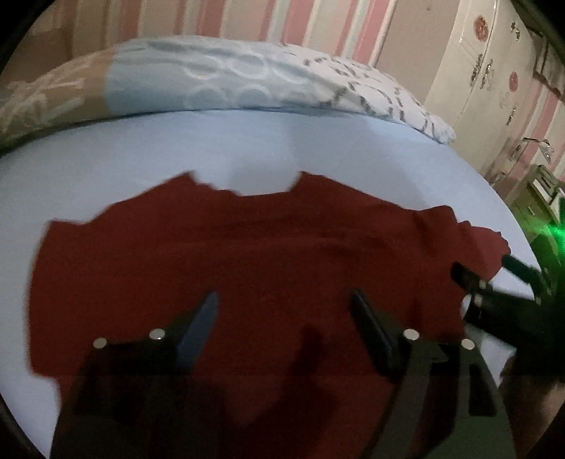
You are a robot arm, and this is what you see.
dark red garment pixel: (247, 268)
